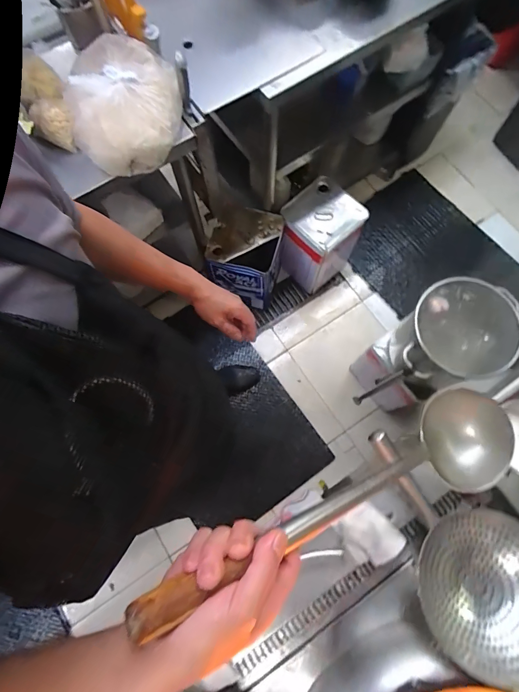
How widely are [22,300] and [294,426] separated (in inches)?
54.54

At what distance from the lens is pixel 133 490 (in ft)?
1.044

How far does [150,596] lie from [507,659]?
2.216ft

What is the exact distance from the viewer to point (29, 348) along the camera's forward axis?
0.225m

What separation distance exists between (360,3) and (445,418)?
42.74 inches

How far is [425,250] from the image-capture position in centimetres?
179.1

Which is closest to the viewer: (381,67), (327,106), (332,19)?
(332,19)

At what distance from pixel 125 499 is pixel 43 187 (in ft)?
0.867

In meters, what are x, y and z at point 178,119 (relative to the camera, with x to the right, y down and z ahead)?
(-0.180, -0.504, 0.806)

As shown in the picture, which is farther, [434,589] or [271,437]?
[271,437]

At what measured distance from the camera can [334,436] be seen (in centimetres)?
154.6

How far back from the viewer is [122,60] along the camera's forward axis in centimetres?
74.6

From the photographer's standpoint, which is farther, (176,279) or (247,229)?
(247,229)

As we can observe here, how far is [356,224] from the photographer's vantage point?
4.519ft

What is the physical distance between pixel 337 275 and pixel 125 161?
3.950ft

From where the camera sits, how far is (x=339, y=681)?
0.661 m

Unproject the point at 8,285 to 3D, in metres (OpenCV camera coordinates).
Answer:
(-0.164, -0.040, 0.237)

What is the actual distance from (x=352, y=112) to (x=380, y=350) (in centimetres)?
91.3

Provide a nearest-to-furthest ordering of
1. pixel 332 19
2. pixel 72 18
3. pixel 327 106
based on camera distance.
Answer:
pixel 72 18 → pixel 332 19 → pixel 327 106

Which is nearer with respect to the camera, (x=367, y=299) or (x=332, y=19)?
(x=332, y=19)

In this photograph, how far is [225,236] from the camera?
1.346 metres

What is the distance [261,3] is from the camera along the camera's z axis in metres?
0.959

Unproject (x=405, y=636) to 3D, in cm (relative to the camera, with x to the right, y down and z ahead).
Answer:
(26.6, 53.0, 65.8)
